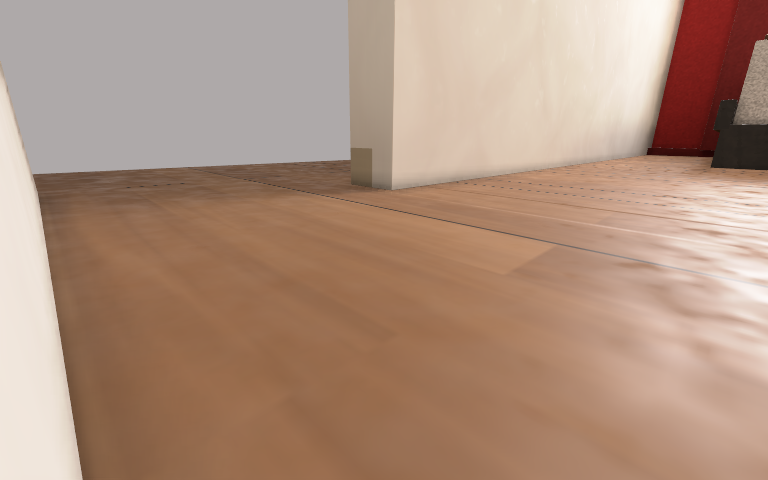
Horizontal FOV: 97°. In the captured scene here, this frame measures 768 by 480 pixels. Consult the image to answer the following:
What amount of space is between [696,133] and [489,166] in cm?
262.7

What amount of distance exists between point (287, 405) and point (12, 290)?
100 millimetres

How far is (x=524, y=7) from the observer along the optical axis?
3.214ft

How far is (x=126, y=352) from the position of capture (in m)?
0.180

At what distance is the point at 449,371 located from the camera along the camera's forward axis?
16.8 centimetres

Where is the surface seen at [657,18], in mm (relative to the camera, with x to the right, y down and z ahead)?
(1693, -1371, 2108)

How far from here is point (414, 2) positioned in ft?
2.235

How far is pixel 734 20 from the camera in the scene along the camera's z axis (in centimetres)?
230.9

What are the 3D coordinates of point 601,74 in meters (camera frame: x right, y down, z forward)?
(1.010, -0.768, 1.581)

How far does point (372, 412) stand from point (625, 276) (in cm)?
25.8

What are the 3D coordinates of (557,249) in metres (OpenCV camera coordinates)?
(0.182, 0.010, 0.357)

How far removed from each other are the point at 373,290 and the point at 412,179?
0.567 meters

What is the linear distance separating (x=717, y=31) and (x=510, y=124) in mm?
2609

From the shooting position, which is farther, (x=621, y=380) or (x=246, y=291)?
(x=246, y=291)

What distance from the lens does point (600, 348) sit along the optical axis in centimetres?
18.8

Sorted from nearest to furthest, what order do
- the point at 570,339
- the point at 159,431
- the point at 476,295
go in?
the point at 159,431 → the point at 570,339 → the point at 476,295

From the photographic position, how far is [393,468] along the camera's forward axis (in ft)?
0.388

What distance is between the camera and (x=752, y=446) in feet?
0.420

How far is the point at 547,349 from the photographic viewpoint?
0.611 feet

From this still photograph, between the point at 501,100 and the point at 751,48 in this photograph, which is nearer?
the point at 501,100

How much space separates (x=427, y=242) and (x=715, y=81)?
3328 mm

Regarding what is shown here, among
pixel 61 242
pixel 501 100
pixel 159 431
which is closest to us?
pixel 159 431
